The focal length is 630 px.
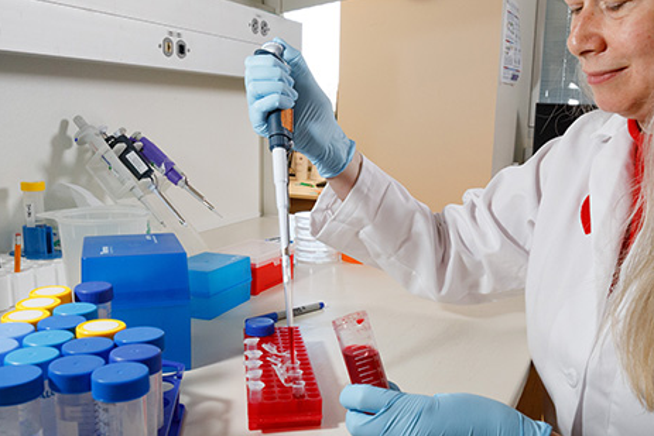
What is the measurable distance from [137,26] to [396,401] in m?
1.05

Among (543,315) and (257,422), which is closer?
(257,422)

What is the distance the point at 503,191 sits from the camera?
1.25 m

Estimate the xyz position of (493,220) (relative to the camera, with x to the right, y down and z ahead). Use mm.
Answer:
(346, 6, 1253)

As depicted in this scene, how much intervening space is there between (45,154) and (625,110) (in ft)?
3.82

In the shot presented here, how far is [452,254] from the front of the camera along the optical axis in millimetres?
1230

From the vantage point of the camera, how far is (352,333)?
1.03 meters

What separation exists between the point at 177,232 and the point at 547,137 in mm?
2406

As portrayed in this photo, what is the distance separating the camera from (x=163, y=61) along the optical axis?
1.50 metres

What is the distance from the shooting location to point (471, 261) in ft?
4.04

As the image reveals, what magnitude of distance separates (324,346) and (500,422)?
16.5 inches

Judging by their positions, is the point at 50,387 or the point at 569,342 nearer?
the point at 50,387

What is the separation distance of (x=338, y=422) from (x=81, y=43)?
902 millimetres

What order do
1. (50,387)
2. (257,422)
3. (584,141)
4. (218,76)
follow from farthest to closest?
(218,76)
(584,141)
(257,422)
(50,387)

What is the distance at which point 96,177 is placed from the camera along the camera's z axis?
152 cm

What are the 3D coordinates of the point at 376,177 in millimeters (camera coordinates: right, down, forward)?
(104, -81, 1250)

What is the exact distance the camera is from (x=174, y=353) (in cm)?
93

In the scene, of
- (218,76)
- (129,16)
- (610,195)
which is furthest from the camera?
(218,76)

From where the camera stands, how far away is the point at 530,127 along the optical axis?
367 centimetres

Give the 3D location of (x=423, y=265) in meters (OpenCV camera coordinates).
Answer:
(0.19, 0.10, 1.22)

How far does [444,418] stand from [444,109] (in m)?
2.56

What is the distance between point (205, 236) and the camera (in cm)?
180
